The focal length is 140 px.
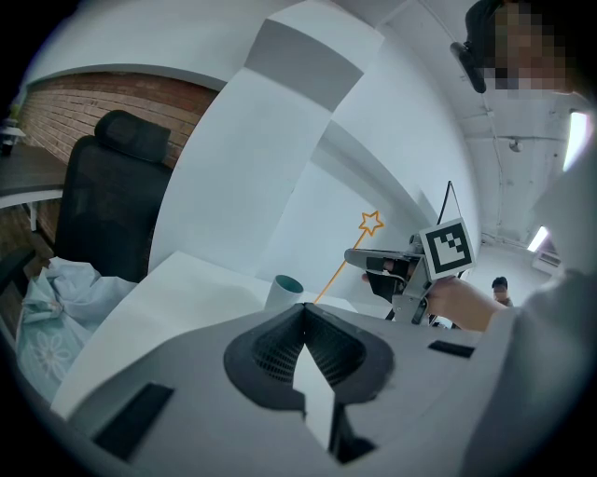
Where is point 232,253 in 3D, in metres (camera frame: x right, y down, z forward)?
(-0.235, 0.063, 0.467)

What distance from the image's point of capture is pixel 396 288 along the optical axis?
194mm

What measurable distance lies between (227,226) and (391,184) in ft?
2.880

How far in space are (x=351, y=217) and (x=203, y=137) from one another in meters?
0.776

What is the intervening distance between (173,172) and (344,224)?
2.651 ft

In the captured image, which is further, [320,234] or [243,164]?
[320,234]

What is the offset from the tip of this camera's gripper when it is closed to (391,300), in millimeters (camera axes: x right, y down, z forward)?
(154, 60, 99)

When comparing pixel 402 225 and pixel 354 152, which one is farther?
pixel 402 225

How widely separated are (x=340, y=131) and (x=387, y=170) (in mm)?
312

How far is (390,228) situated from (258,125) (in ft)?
3.256

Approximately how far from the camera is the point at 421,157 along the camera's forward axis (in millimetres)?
682

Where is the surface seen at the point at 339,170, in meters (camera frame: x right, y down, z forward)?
(0.210, -0.351, 0.689)

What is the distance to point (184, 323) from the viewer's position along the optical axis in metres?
0.197

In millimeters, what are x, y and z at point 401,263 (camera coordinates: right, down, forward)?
(144, 39, 172)

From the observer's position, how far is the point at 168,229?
0.379 metres

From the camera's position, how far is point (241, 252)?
1.557ft

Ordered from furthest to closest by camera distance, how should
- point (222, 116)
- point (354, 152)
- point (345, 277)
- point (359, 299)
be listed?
1. point (359, 299)
2. point (345, 277)
3. point (354, 152)
4. point (222, 116)

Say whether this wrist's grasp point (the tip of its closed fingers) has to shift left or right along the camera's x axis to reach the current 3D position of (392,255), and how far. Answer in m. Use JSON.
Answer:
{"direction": "right", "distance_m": 0.124}

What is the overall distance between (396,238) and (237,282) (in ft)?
3.582

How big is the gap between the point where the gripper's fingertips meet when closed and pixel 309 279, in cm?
71.5

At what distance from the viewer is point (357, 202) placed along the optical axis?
2.525ft

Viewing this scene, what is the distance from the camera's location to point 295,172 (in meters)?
0.466

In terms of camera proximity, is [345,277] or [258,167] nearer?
[258,167]

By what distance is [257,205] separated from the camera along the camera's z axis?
1.496ft

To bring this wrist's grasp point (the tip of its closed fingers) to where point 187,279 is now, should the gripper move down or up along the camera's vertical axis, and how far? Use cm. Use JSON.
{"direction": "down", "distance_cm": 6.2}

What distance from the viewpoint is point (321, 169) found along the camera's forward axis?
2.173 feet

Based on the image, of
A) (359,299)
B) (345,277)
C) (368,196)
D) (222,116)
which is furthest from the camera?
(359,299)
